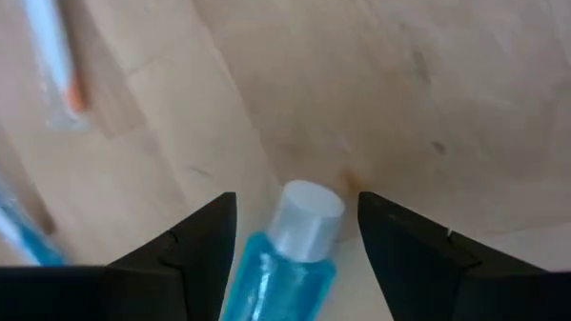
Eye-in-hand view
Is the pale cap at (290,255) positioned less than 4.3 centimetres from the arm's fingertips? Yes
